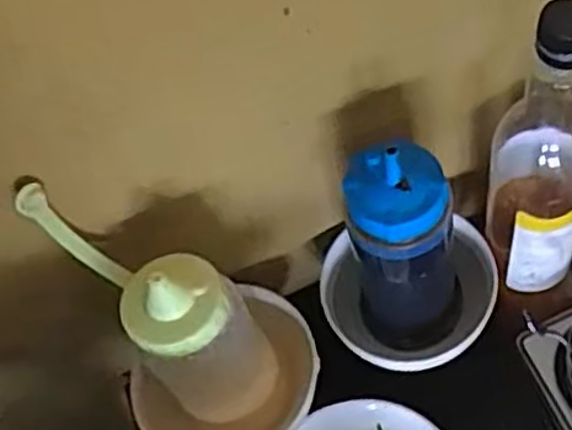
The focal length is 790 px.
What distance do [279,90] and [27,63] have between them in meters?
0.134

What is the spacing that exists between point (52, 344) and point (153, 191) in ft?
0.492

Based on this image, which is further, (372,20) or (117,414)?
(117,414)

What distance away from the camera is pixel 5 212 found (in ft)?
1.524

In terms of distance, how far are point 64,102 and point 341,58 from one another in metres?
0.151

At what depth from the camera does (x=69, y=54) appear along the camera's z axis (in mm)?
388

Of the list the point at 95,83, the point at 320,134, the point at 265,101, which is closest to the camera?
the point at 95,83

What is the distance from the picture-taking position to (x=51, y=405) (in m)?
0.645

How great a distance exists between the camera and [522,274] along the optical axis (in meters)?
0.556

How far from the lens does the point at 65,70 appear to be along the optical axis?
1.300 ft

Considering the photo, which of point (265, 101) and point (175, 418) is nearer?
point (265, 101)

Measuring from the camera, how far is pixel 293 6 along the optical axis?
419mm

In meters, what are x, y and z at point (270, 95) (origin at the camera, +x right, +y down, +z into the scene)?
(-0.008, -0.069, 0.459)

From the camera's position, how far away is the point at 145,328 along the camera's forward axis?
0.458 meters

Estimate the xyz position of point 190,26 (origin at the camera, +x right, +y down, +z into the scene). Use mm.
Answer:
(-45, -93, 400)

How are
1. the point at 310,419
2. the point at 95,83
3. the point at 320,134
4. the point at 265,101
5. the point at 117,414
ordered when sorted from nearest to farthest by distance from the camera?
the point at 95,83
the point at 265,101
the point at 320,134
the point at 310,419
the point at 117,414

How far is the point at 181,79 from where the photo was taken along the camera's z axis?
1.393 feet

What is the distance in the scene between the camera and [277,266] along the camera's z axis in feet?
2.022

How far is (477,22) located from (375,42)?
0.073 meters

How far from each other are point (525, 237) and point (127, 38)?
0.279 meters

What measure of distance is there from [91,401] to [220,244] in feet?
0.604

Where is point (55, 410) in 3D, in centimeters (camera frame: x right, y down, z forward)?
(-17.0, 14.8, 65.0)
